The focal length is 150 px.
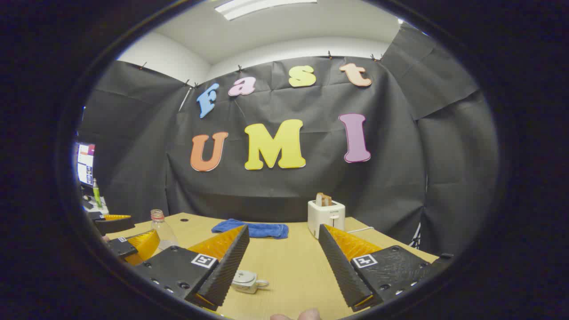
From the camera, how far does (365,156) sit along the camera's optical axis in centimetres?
65.2

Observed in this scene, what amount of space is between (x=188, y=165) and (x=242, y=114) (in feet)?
1.820

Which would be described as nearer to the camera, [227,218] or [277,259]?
[277,259]

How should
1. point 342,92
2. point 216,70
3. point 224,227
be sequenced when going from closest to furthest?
point 224,227
point 342,92
point 216,70

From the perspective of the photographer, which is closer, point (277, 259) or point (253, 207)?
point (277, 259)

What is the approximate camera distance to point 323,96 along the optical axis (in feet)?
2.511

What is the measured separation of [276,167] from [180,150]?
0.783 metres

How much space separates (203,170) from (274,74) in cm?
92.8

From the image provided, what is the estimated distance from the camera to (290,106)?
80.2cm

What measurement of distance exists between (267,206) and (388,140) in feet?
2.631

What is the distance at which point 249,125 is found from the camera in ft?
2.700

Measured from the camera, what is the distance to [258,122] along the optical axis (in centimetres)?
81.8

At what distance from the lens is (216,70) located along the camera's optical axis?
1.283 m

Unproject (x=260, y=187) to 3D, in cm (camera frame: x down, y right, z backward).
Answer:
(14.6, -13.7, -75.2)

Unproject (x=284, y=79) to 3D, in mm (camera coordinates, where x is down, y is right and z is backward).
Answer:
(-675, -9, -844)

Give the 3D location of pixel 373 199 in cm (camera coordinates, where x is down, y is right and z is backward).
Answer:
(22.2, 48.0, -64.8)

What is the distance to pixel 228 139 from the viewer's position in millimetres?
835

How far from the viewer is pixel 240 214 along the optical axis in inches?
29.52

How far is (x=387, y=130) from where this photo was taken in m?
0.644

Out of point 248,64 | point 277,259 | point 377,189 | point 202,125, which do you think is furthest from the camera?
point 248,64

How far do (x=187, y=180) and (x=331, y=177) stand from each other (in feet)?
3.040

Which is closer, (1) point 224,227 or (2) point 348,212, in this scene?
(1) point 224,227

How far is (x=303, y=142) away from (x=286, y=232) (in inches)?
20.78
